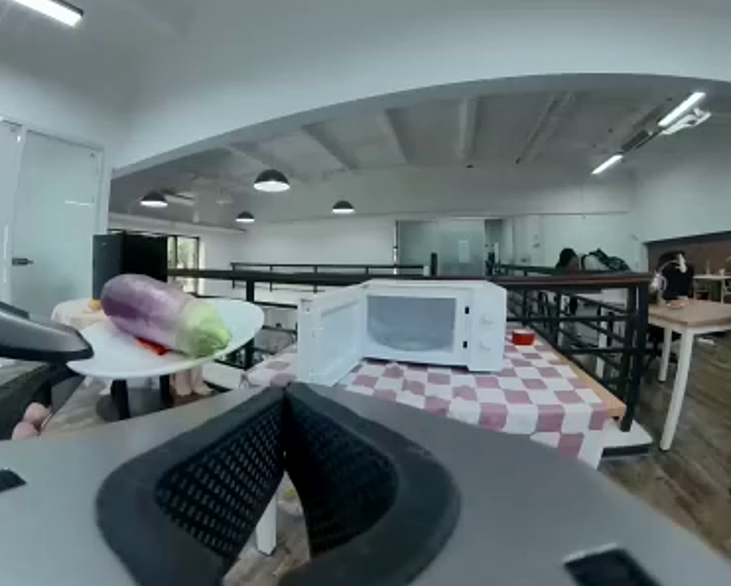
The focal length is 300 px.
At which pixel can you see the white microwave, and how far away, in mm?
(406, 326), 1068 mm

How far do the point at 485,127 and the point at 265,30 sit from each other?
427.6cm

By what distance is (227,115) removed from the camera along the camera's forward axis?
2.043 meters

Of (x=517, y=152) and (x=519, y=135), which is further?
(x=517, y=152)

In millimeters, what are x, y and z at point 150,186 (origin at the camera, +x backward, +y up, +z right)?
(-4836, 2124, -4412)

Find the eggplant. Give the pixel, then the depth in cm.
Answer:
(162, 312), 16.8 cm

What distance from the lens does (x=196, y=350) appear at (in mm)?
165

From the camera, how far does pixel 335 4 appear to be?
1.695 meters

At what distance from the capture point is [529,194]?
6284 mm

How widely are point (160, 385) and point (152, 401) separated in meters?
0.169

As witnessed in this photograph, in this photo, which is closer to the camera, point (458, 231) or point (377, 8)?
point (377, 8)

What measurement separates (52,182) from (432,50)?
3.747 m

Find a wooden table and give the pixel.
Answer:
(696, 322)

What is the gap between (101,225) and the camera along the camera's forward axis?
2470 mm

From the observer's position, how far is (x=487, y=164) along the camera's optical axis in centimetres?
635.7

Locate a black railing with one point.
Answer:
(568, 308)

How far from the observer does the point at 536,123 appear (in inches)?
173.21

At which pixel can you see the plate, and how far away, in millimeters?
(136, 348), 183 millimeters

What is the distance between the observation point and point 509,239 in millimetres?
6756

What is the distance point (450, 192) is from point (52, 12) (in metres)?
7.162

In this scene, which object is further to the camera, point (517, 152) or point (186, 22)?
point (517, 152)

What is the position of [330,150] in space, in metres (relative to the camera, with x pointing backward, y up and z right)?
(-5.679, 2.926, -0.653)
